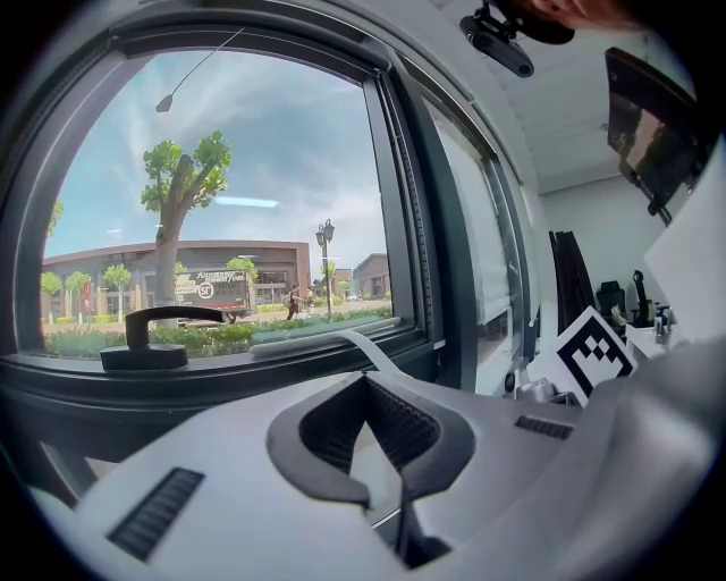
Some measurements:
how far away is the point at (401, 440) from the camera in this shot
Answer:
6.9 centimetres
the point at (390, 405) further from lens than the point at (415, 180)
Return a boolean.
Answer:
false
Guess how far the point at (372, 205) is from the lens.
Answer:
34.0 centimetres
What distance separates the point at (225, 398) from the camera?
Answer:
11.9 centimetres
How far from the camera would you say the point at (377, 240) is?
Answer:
34.1 centimetres
